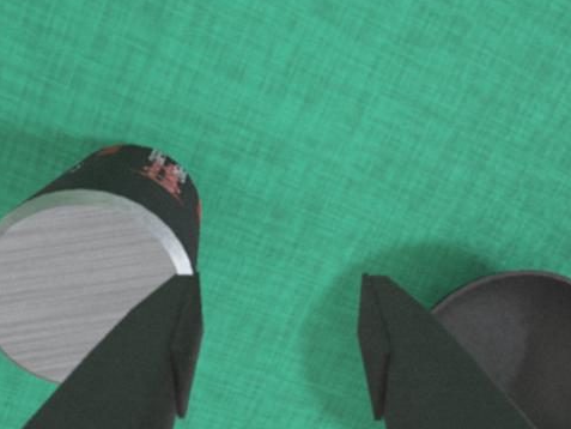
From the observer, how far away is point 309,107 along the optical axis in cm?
27.3

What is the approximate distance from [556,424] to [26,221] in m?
0.33

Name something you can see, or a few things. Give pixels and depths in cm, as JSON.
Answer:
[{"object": "bowl", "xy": [539, 345], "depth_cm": 33.2}, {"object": "can", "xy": [84, 255], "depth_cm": 16.7}]

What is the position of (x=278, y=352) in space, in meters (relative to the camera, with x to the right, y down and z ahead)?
(-0.005, 0.084, 0.313)

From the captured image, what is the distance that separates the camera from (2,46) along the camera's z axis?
24.4cm

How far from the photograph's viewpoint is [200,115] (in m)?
0.27

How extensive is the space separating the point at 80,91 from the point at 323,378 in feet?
0.72

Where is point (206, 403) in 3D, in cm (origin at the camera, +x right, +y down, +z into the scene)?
(-4.9, 11.6, 31.6)

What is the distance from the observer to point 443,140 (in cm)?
28.9

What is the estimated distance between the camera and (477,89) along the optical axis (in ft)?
0.93

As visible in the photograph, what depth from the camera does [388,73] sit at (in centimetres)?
27.4

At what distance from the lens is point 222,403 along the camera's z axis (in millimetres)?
317

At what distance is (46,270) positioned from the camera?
0.547 ft
